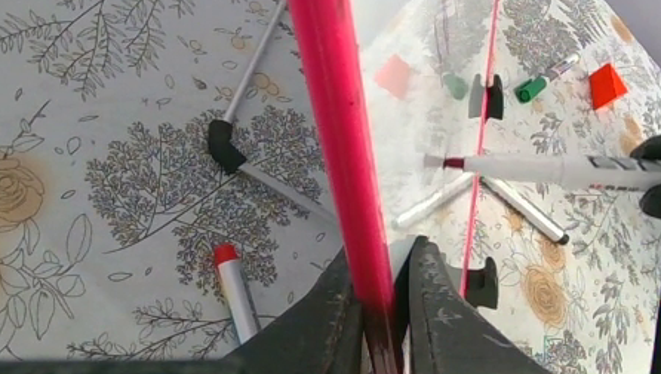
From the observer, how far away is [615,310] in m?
0.442

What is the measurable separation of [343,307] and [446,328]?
0.059ft

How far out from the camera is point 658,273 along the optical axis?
1.661 ft

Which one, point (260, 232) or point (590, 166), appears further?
point (260, 232)

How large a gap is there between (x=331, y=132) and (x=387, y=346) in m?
0.051

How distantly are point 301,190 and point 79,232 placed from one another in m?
0.109

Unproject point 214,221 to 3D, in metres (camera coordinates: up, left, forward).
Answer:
(-0.015, 0.050, 0.285)

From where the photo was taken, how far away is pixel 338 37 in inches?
2.75

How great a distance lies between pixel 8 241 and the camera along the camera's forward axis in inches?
9.19

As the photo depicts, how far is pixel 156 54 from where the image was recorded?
12.14 inches

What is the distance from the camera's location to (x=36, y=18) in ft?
0.921

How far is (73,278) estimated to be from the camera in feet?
0.788

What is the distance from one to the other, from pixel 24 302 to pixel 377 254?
17.3cm

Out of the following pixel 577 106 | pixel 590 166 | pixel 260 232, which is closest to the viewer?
pixel 590 166

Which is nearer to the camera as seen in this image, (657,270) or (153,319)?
(153,319)

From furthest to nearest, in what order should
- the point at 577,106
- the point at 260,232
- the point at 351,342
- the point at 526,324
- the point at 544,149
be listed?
1. the point at 577,106
2. the point at 544,149
3. the point at 526,324
4. the point at 260,232
5. the point at 351,342

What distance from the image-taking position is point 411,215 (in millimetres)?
133

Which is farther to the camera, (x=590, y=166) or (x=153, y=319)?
(x=153, y=319)

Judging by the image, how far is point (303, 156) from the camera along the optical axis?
0.333m

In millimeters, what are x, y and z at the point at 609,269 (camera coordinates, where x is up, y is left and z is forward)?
(-62, -211, 462)

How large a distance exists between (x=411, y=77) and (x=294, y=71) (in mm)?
242

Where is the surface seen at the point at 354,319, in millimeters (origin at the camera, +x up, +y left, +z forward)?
(-20, -4, 99)

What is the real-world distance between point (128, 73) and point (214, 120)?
1.68 inches
